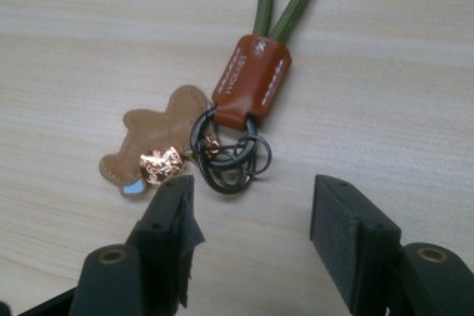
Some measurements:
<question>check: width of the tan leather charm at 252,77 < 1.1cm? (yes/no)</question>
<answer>no</answer>
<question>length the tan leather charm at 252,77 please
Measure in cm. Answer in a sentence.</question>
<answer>In real life, the tan leather charm at 252,77 is about 4.1cm long.</answer>
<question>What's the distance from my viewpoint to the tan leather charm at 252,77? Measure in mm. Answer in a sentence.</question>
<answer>The distance between the lens and the tan leather charm at 252,77 is 134mm.</answer>
